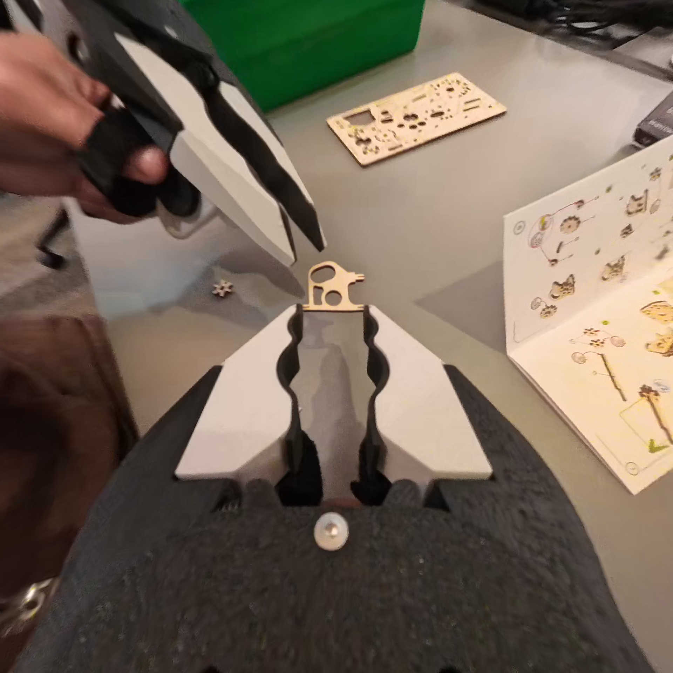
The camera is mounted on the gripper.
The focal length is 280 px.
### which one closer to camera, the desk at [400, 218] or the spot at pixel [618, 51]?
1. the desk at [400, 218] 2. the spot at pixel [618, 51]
1

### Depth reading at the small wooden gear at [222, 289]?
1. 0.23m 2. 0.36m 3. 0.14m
1

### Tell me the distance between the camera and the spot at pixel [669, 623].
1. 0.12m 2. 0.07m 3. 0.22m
1

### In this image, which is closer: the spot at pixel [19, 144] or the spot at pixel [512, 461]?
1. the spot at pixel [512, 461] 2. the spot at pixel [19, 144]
1

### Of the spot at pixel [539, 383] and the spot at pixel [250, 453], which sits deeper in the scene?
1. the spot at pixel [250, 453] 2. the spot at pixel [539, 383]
2

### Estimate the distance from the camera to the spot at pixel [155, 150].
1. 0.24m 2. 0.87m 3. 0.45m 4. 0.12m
4

